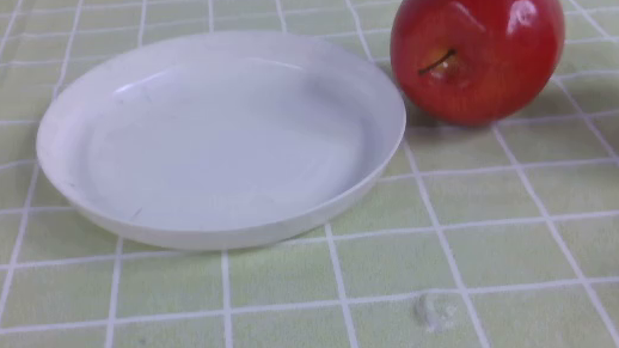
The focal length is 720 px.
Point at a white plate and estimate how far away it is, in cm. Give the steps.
Location: (220, 138)
Endpoints: (37, 141), (400, 141)
Size in the image = 400 − 37 = 363 px
Actual size ≈ 18.4 cm
Depth = focal length × actual size / size in the image = 720 × 18.4 / 363 = 36.5 cm
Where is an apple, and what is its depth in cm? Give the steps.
Location: (477, 38)
Endpoints: (390, 42), (564, 42)
Size in the image = 564 − 390 = 174 px
Actual size ≈ 8.2 cm
Depth = focal length × actual size / size in the image = 720 × 8.2 / 174 = 33.9 cm
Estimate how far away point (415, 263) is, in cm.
31.4
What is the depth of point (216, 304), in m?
0.31
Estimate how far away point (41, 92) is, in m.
0.45
